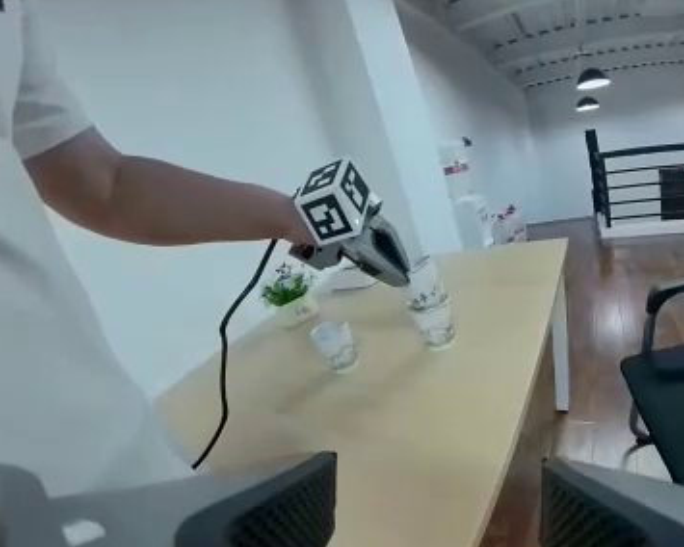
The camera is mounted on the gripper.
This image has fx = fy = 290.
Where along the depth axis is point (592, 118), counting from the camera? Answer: 3.69 metres.
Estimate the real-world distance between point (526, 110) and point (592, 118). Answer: 1.25 metres.
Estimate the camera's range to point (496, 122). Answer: 3.45 metres.
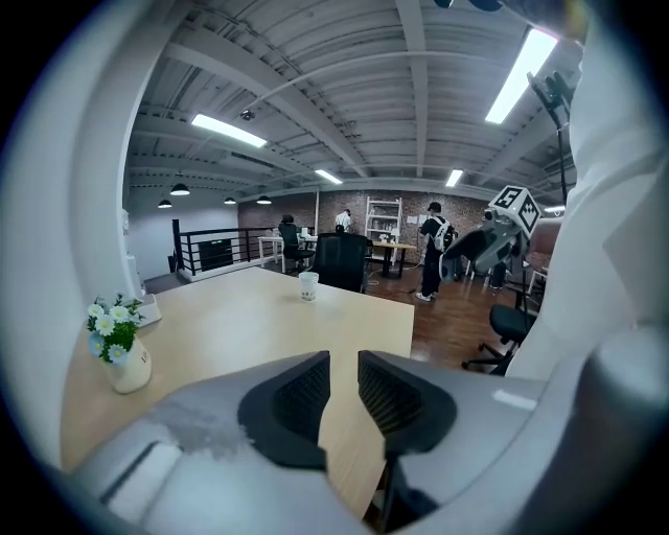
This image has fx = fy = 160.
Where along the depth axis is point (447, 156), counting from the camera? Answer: 2.56 metres.
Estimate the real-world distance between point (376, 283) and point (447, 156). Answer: 3.22 metres.
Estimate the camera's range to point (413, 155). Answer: 2.92 metres.
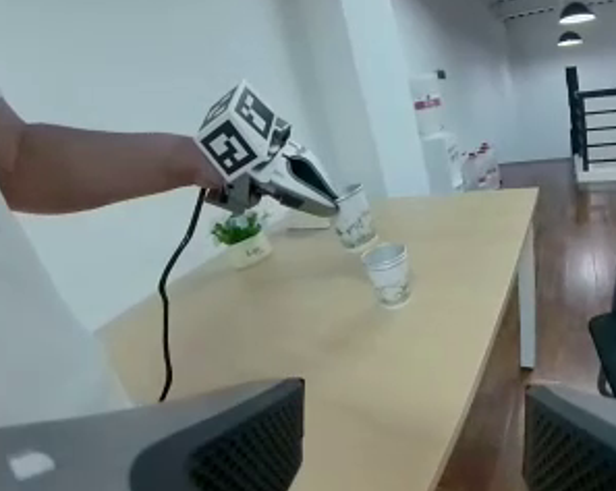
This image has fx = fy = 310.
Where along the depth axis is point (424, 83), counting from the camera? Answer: 1.89 metres.
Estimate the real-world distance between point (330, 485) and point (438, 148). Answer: 2.08 metres.
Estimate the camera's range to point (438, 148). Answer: 1.94 metres.
